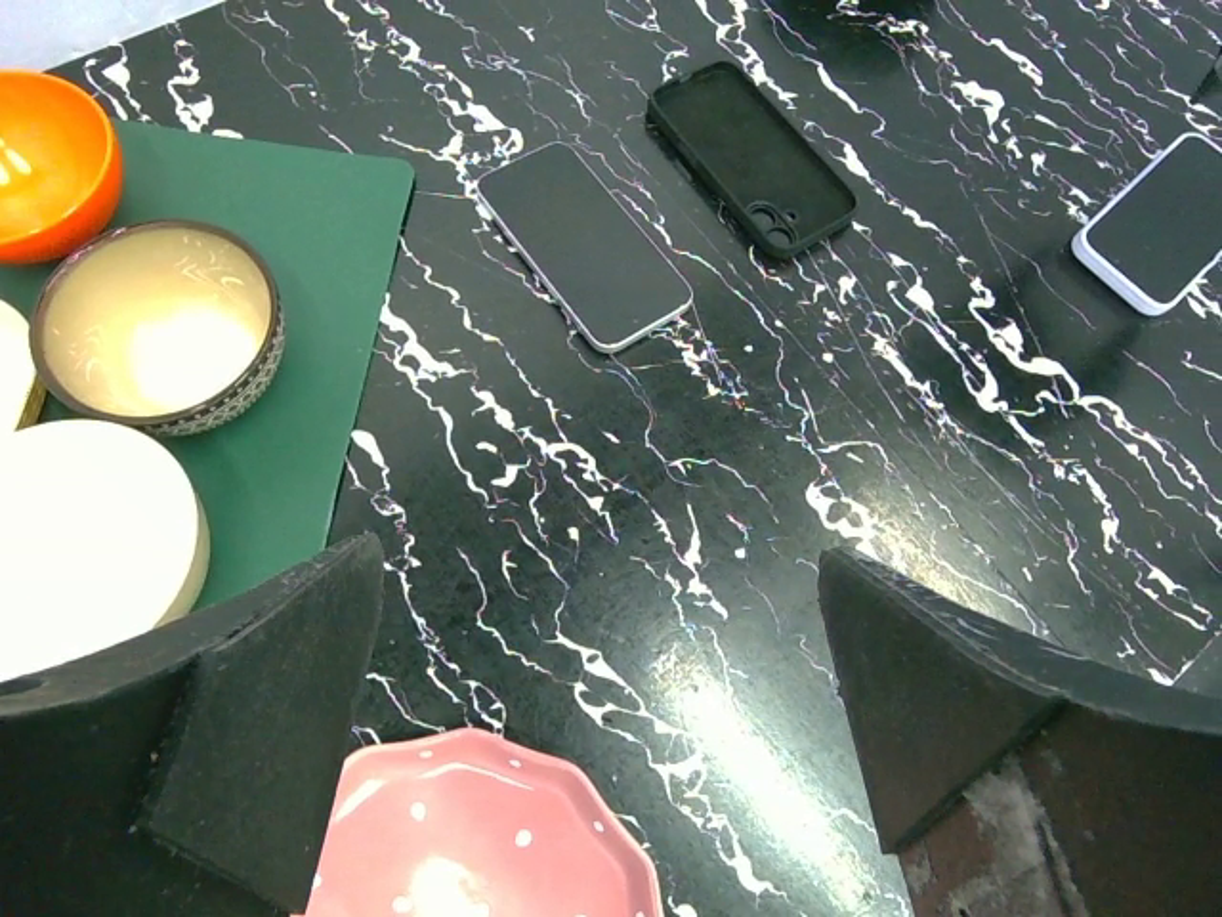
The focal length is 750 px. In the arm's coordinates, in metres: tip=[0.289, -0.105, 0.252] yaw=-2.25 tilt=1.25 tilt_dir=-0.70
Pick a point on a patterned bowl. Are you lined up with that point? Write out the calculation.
Patterned bowl: pixel (159, 319)
Going straight down, the gripper lands at: (570, 685)
Offset right in the image ≈ -0.222 m
Offset up in the image ≈ 0.174 m
Image right, in the arm's axes = (cos(yaw), sin(yaw)) = (cos(-2.25), sin(-2.25)) = (-0.628, -0.778)
Image up, in the arm's axes = (-sin(yaw), cos(yaw)) = (0.778, -0.628)
Move = offset right × image right + offset up × image up = -0.222 × (-0.628, -0.778) + 0.174 × (0.778, -0.628) = (0.275, 0.063) m
Target = tip + move = (0.289, -0.105) + (0.275, 0.063) = (0.564, -0.042) m
Distance to move = √(0.275² + 0.063²) = 0.282 m
Lined up (within 0.02 m)? 0.282 ≥ 0.02, so no
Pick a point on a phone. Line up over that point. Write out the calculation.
Phone: pixel (613, 281)
Going straight down, the gripper lands at: (570, 685)
Offset right in the image ≈ 0.017 m
Offset up in the image ≈ 0.231 m
Image right, in the arm's axes = (cos(yaw), sin(yaw)) = (cos(-2.25), sin(-2.25)) = (-0.628, -0.778)
Image up, in the arm's axes = (-sin(yaw), cos(yaw)) = (0.778, -0.628)
Move = offset right × image right + offset up × image up = 0.017 × (-0.628, -0.778) + 0.231 × (0.778, -0.628) = (0.169, -0.158) m
Target = tip + move = (0.289, -0.105) + (0.169, -0.158) = (0.458, -0.263) m
Distance to move = √(0.169² + (-0.158)²) = 0.231 m
Already lined up (within 0.02 m)? 0.231 ≥ 0.02, so no
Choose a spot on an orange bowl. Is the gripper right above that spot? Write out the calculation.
Orange bowl: pixel (62, 157)
Going straight down, the gripper lands at: (570, 685)
Offset right in the image ≈ -0.297 m
Offset up in the image ≈ 0.274 m
Image right, in the arm's axes = (cos(yaw), sin(yaw)) = (cos(-2.25), sin(-2.25)) = (-0.628, -0.778)
Image up, in the arm's axes = (-sin(yaw), cos(yaw)) = (0.778, -0.628)
Move = offset right × image right + offset up × image up = -0.297 × (-0.628, -0.778) + 0.274 × (0.778, -0.628) = (0.400, 0.059) m
Target = tip + move = (0.289, -0.105) + (0.400, 0.059) = (0.689, -0.046) m
Distance to move = √(0.400² + 0.059²) = 0.404 m
Lined up (within 0.02 m)? 0.404 ≥ 0.02, so no
